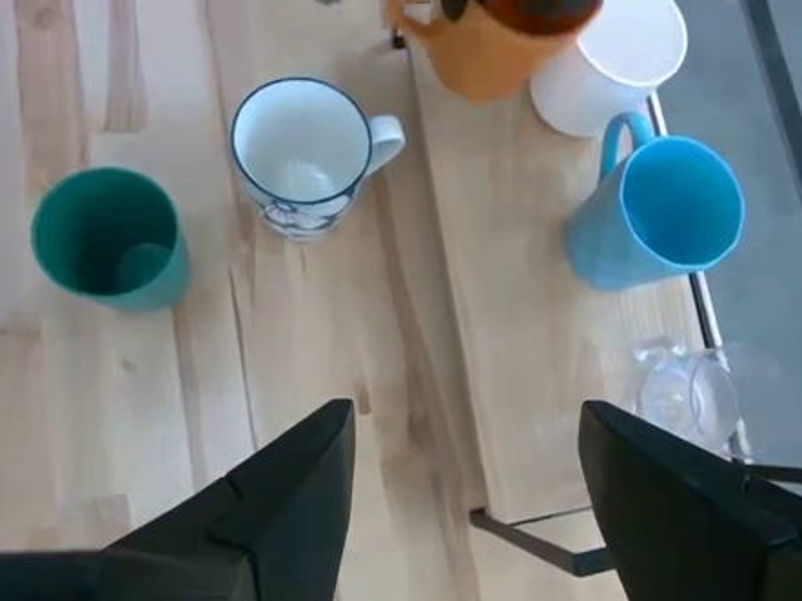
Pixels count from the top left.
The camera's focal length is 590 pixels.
Prompt: Which direction, left or right, is a sideways-moving arm going if it passes over the teal cup before the blue mug located at [661, 209]?
Response: Right.

Prompt: To slide the teal cup until it touches the patterned mug located at [300, 153], which way, left or right, must the teal cup be pushed as seen in the image?
Response: Right.

Prompt: If tape were laid horizontally from the left edge of the picture, which would it reach using less tape, the blue mug located at [661, 209] or the patterned mug located at [300, 153]?
Response: The patterned mug.

